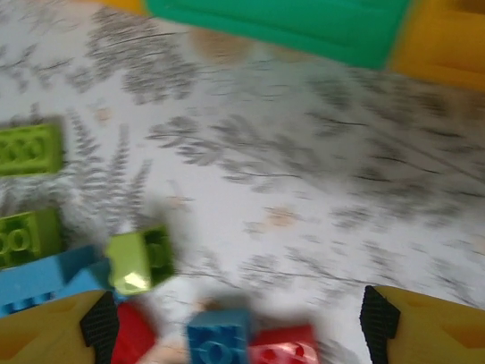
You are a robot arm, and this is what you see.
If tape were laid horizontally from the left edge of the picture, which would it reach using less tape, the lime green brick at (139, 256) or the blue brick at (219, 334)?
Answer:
the lime green brick
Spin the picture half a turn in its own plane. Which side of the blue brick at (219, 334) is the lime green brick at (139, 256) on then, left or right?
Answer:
right
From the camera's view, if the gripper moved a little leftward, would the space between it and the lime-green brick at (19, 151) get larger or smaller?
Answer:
smaller
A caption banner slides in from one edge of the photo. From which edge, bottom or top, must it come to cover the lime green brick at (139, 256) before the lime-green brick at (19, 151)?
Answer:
bottom
